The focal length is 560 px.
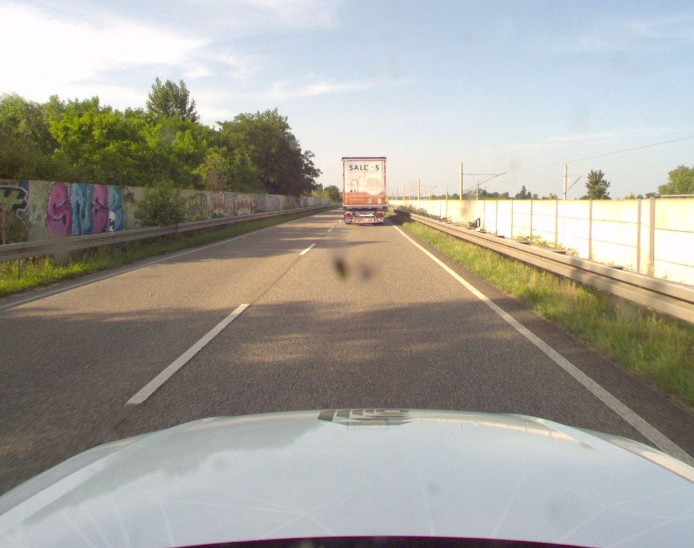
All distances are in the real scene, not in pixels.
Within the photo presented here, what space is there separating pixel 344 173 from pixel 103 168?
1440cm

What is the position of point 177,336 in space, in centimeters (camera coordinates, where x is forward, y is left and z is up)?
(649, 192, -68)

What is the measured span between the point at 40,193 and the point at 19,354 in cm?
1098

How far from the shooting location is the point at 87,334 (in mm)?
6668

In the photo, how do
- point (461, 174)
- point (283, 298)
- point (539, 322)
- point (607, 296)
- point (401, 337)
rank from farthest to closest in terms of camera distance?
point (461, 174) > point (283, 298) > point (607, 296) > point (539, 322) > point (401, 337)

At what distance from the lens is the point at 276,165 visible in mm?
58914

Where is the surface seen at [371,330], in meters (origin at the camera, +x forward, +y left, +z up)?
(6.61, -0.28, -0.62)

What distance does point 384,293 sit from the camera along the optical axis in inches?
366

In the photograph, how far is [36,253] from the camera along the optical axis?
36.9 feet

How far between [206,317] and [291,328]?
1377 millimetres

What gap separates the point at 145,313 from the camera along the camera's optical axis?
7.94 meters

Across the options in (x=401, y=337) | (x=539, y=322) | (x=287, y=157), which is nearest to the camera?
(x=401, y=337)

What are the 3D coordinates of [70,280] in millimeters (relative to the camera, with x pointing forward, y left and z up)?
(11234, 5485, -91)

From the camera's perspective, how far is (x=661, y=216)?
58.7 feet

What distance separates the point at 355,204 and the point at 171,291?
22624 millimetres

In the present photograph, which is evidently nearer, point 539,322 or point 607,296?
point 539,322

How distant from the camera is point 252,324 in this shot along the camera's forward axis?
23.3 feet

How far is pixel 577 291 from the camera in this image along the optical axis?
8802 mm

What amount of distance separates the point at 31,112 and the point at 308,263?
26.0 metres

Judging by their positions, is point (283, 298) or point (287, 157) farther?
point (287, 157)

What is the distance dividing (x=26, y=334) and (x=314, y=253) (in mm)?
9906

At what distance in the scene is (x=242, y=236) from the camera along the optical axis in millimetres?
24483

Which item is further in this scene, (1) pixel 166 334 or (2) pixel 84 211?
(2) pixel 84 211
